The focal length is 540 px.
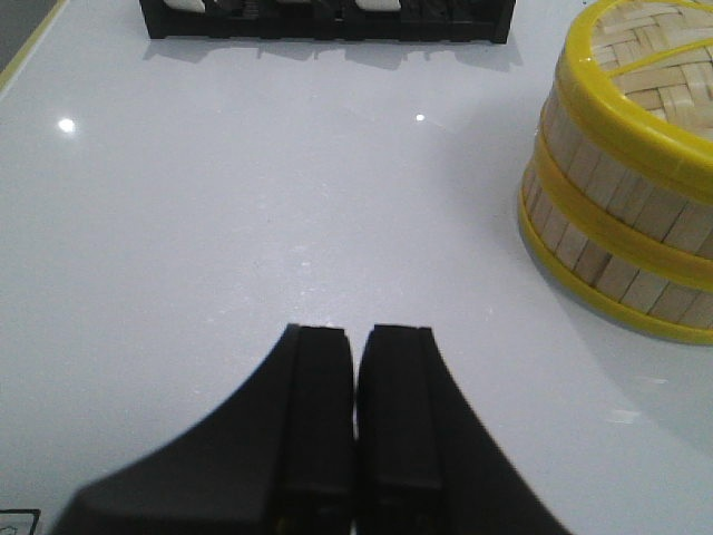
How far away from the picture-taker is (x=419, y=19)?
605mm

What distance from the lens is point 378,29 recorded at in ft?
2.002

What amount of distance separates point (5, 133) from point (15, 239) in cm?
14.4

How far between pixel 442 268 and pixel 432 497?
336 mm

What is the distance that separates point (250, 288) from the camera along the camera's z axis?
389 millimetres

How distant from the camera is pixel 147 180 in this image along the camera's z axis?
0.463 metres

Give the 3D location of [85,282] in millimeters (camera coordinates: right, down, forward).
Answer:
(-193, 28, 390)

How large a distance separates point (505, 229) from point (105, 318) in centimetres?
29.9

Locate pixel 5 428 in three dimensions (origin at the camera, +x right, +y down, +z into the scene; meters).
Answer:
(-0.204, 0.107, 0.318)

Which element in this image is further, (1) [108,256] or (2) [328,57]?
(2) [328,57]

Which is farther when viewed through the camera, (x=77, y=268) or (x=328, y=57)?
(x=328, y=57)

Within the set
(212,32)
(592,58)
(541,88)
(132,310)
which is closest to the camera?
(592,58)

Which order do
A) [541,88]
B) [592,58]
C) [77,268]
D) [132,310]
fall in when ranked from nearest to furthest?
1. [592,58]
2. [132,310]
3. [77,268]
4. [541,88]

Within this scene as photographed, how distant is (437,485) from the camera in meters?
0.074

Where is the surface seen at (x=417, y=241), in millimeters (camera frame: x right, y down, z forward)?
(46, -1, 422)

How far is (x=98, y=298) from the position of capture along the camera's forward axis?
1.250 feet

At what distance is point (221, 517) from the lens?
0.204 feet

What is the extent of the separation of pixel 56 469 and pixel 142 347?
0.082 m

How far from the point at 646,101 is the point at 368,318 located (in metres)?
0.212

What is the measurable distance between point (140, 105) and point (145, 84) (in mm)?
37

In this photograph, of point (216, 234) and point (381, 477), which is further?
point (216, 234)

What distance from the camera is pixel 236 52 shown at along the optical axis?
601 mm

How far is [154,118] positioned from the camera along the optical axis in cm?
52.0
